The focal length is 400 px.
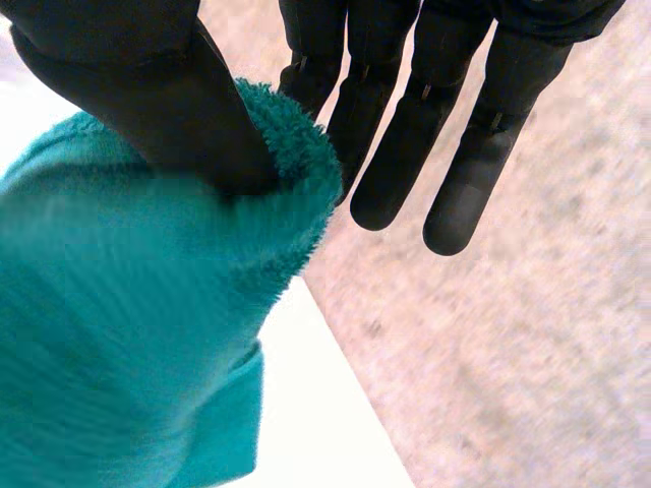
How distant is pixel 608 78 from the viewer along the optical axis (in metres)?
0.497

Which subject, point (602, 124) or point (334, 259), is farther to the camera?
point (334, 259)

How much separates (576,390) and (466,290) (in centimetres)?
18.1

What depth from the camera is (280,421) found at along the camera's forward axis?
44.4 centimetres

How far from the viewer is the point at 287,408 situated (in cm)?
46.7

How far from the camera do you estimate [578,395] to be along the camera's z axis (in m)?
0.504

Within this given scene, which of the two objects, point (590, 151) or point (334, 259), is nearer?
point (590, 151)

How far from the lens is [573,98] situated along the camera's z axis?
0.514 m

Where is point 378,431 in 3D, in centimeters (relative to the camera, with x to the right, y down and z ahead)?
(8.7, 29.2, 61.0)

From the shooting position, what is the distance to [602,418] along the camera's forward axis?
49.2 centimetres

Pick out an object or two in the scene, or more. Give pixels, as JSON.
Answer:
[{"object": "cloth", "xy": [123, 337]}]

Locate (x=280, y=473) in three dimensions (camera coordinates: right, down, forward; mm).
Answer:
(-42, 235, 402)

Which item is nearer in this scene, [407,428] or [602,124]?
[602,124]

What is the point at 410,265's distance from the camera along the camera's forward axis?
61.0 cm

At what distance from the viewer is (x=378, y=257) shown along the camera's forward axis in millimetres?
634

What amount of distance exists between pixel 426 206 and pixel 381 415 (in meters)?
0.331

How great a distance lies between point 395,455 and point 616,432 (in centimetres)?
29.4

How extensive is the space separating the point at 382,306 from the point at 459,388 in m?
0.159
